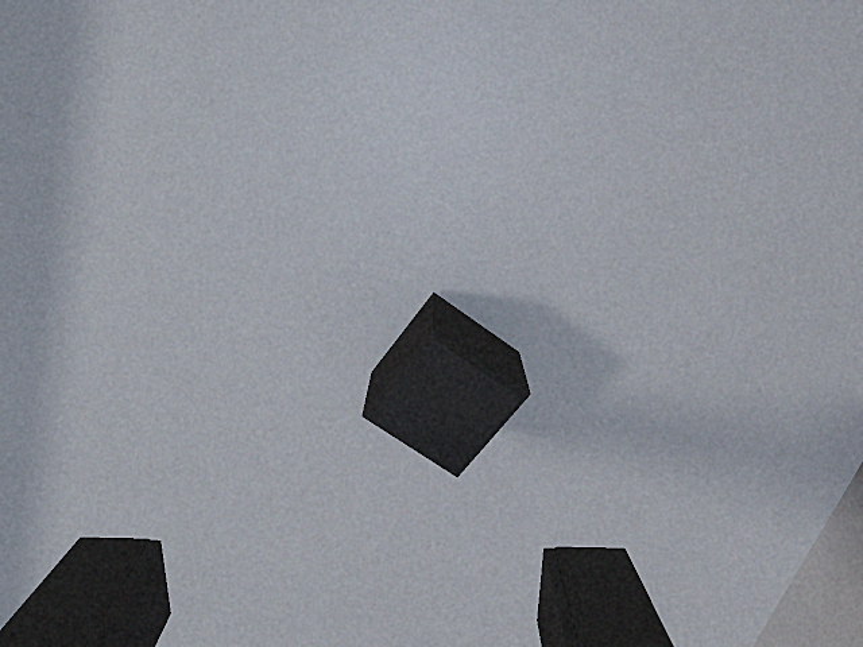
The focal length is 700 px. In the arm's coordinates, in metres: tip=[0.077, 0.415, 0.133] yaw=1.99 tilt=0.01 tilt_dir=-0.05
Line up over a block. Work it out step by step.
Block: at (445, 386)
Spot straight below the gripper: (386, 382)
Gap right in the image ≈ 0.013 m
Gap up in the image ≈ 0.010 m
Image right, in the arm's axes = (cos(yaw), sin(yaw)) = (cos(1.99), sin(1.99)) = (-0.407, 0.913)
Image up, in the arm's axes = (-sin(yaw), cos(yaw)) = (-0.913, -0.407)
Move = gap right · image right + gap up · image up = 0.013 · (-0.407, 0.913) + 0.010 · (-0.913, -0.407) = (-0.014, 0.008) m
Target = tip + move = (0.077, 0.415) + (-0.014, 0.008) = (0.063, 0.423) m
Length of the move = √((-0.014)² + 0.008²) = 0.016 m
Lined up to begin with (within 0.02 m)? 0.016 < 0.02, so yes
